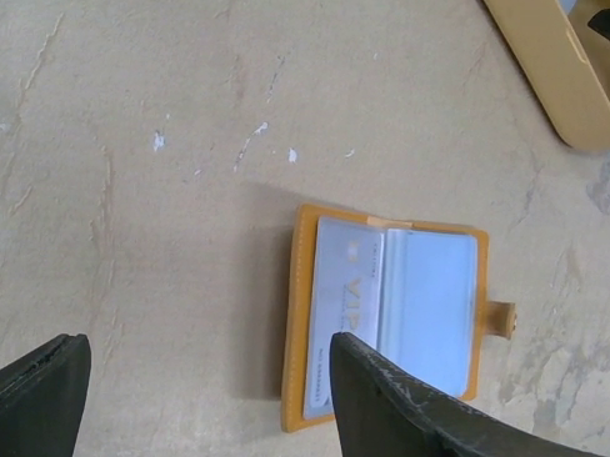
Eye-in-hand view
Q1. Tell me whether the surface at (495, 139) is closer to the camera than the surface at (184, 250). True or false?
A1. false

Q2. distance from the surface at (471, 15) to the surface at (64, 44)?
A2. 0.252 m

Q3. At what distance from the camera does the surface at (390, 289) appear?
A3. 0.294 m

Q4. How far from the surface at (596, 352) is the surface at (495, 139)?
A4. 0.185 m

